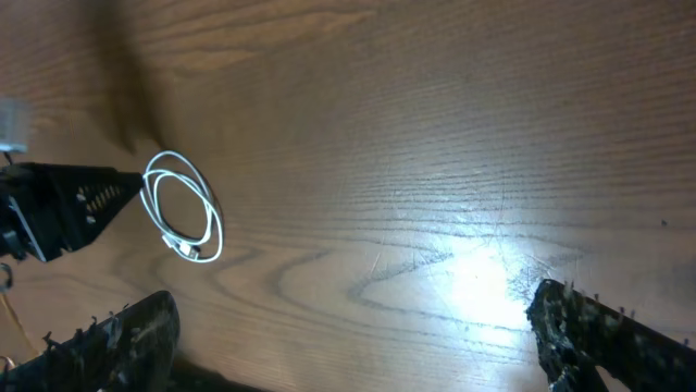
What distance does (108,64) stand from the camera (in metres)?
0.373

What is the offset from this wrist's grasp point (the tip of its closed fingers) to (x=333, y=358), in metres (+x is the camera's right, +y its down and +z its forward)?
(-0.012, 0.138, 0.275)

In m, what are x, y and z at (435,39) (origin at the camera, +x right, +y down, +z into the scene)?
(0.059, -0.100, 0.227)

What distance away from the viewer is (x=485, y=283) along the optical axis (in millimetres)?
267

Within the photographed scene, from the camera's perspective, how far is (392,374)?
340 mm

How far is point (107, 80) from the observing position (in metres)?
0.382

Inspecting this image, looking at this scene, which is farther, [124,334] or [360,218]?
[360,218]

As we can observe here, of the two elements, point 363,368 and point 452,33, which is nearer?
point 452,33

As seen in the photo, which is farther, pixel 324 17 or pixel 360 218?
pixel 360 218

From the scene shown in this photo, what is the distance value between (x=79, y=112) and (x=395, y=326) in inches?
17.32

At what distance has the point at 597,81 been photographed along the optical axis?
197mm

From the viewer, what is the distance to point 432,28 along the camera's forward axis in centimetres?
22.6

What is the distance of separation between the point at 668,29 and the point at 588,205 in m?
0.100

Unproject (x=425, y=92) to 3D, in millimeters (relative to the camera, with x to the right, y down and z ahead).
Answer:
(55, -70, 240)

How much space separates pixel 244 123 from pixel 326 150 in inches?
3.39

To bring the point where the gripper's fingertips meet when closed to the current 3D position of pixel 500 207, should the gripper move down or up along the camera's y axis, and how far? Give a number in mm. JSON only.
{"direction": "up", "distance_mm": 26}

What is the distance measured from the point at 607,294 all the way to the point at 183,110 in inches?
15.06

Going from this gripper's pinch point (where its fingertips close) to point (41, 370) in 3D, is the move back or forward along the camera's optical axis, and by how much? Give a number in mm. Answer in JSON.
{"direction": "back", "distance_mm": 36}

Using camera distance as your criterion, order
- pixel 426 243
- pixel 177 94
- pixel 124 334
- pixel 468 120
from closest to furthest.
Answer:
pixel 124 334 → pixel 468 120 → pixel 426 243 → pixel 177 94

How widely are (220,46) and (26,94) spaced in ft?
1.166

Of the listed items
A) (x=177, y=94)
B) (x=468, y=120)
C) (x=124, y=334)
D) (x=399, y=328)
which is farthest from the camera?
(x=177, y=94)

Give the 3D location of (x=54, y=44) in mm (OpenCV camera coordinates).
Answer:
(-334, -173, 403)

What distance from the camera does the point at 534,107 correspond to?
21.5 cm

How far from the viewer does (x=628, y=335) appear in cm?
6.4

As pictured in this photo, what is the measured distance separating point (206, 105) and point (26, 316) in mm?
785

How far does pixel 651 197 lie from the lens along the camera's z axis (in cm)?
20.3

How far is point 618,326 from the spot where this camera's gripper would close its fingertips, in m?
0.060
